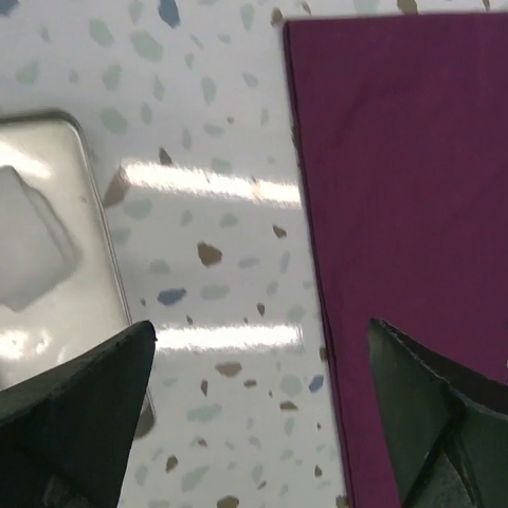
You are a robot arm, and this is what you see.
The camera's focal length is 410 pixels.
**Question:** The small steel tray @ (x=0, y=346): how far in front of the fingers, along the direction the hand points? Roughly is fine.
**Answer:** roughly 4 cm

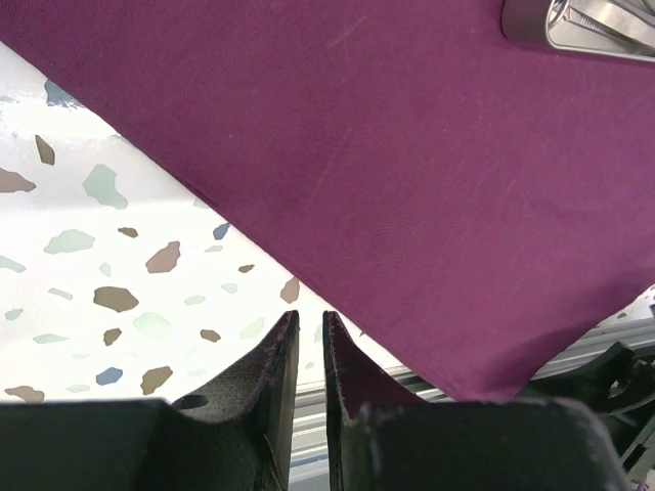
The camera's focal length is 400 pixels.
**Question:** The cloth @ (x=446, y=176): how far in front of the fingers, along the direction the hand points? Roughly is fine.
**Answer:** roughly 10 cm

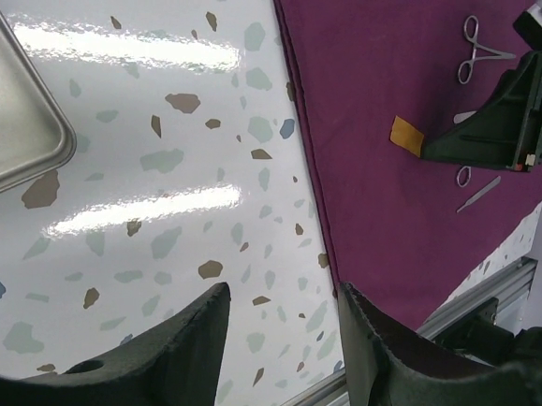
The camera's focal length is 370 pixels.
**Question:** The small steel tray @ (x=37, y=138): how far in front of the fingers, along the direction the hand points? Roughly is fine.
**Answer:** roughly 7 cm

